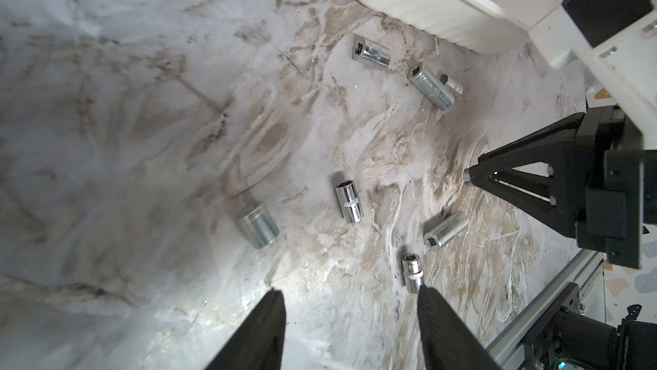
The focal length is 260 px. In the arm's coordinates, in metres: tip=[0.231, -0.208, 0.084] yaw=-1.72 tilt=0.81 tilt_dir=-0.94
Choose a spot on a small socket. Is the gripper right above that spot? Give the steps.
Small socket: at (370, 53)
Spot straight below the gripper: (282, 254)
Offset right in the image ≈ 0.055 m
Offset up in the image ≈ 0.123 m
Image right, in the arm's axes = (cos(yaw), sin(yaw)) = (cos(-1.72), sin(-1.72)) = (-0.149, -0.989)
Image up, in the arm's axes = (-sin(yaw), cos(yaw)) = (0.989, -0.149)
Move = offset right × image right + offset up × image up = 0.055 × (-0.149, -0.989) + 0.123 × (0.989, -0.149) = (0.113, -0.073) m
New position = tip + move = (0.231, -0.208) + (0.113, -0.073) = (0.344, -0.281) m
Distance to move = √(0.113² + (-0.073)²) = 0.135 m
Lined up (within 0.02 m)? 0.135 ≥ 0.02, so no
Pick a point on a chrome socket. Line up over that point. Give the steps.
Chrome socket: at (439, 237)
Spot straight below the gripper: (282, 254)
Offset right in the image ≈ 0.130 m
Offset up in the image ≈ -0.006 m (measured in the arm's xy plane; from this camera angle, the point appears above the landing spot)
Image right, in the arm's axes = (cos(yaw), sin(yaw)) = (cos(-1.72), sin(-1.72)) = (-0.149, -0.989)
Image up, in the arm's axes = (-sin(yaw), cos(yaw)) = (0.989, -0.149)
Move = offset right × image right + offset up × image up = 0.130 × (-0.149, -0.989) + (-0.006) × (0.989, -0.149) = (-0.025, -0.128) m
New position = tip + move = (0.231, -0.208) + (-0.025, -0.128) = (0.206, -0.336) m
Distance to move = √((-0.025)² + (-0.128)²) = 0.130 m
Lined up before moving (within 0.02 m)? 0.130 ≥ 0.02, so no
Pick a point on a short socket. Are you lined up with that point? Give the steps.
Short socket: at (411, 259)
Spot straight below the gripper: (282, 254)
Offset right in the image ≈ 0.104 m
Offset up in the image ≈ -0.020 m
Image right, in the arm's axes = (cos(yaw), sin(yaw)) = (cos(-1.72), sin(-1.72)) = (-0.149, -0.989)
Image up, in the arm's axes = (-sin(yaw), cos(yaw)) = (0.989, -0.149)
Move = offset right × image right + offset up × image up = 0.104 × (-0.149, -0.989) + (-0.020) × (0.989, -0.149) = (-0.035, -0.100) m
New position = tip + move = (0.231, -0.208) + (-0.035, -0.100) = (0.196, -0.308) m
Distance to move = √((-0.035)² + (-0.100)²) = 0.106 m
Lined up (within 0.02 m)? 0.106 ≥ 0.02, so no
